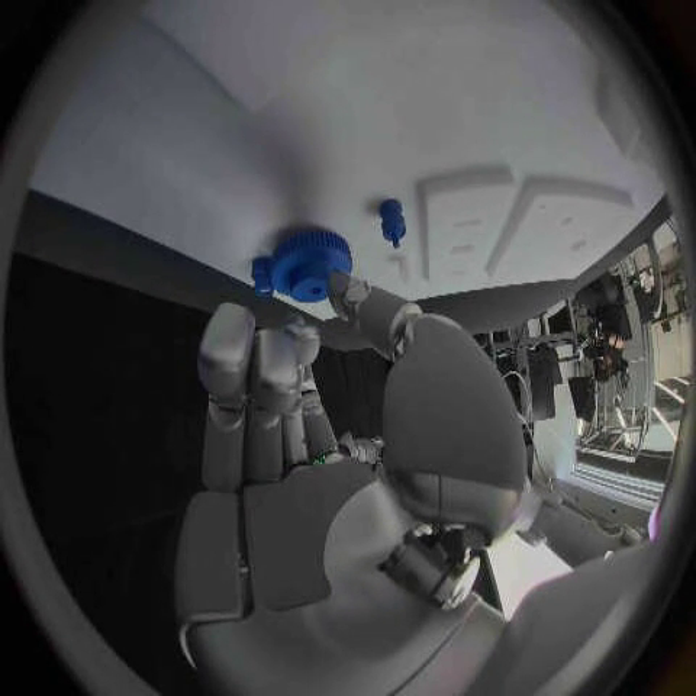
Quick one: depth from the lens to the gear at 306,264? The gear at 306,264 sits about 12.7 centimetres away.
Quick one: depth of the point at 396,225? The point at 396,225 sits about 9.6 centimetres away.
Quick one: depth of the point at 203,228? The point at 203,228 sits about 9.7 centimetres away.
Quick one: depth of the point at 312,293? The point at 312,293 sits about 14.5 centimetres away.
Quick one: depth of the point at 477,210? The point at 477,210 sits about 8.7 centimetres away.
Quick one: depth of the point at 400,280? The point at 400,280 sits about 19.2 centimetres away.
